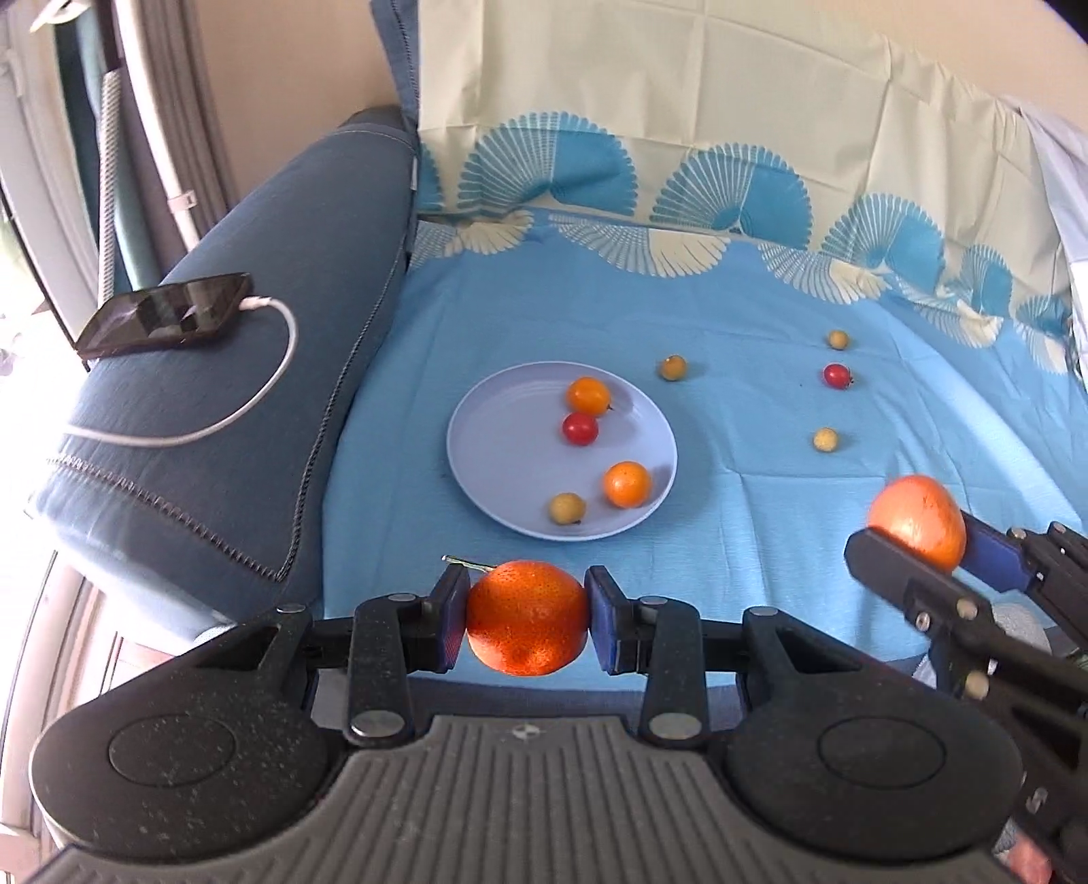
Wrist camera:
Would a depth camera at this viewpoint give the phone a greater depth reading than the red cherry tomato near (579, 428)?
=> no
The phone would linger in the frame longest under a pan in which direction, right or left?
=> left
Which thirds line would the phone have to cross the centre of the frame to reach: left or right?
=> right
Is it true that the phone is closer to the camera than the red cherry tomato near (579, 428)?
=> yes
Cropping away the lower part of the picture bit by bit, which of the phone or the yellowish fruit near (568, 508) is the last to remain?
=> the phone
